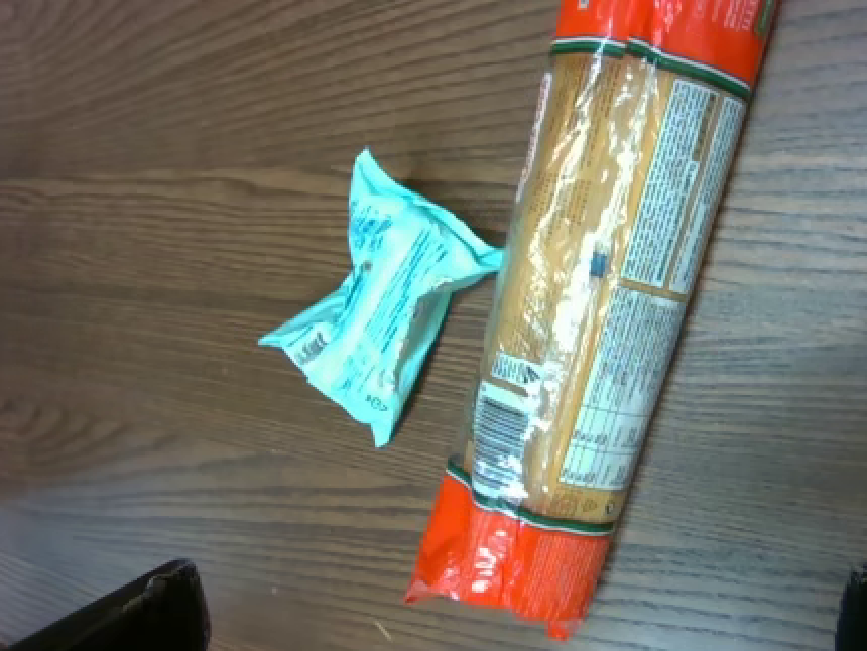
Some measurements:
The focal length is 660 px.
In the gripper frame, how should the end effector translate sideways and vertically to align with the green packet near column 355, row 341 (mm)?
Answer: left: 79 mm, down: 50 mm
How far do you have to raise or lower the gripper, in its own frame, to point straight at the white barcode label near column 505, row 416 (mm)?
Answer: down: 58 mm
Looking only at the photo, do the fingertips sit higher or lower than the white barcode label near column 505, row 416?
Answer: lower
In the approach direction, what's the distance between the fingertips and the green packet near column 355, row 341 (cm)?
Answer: 21.4 cm
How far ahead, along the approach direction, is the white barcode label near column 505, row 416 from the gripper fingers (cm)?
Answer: 15.7 cm
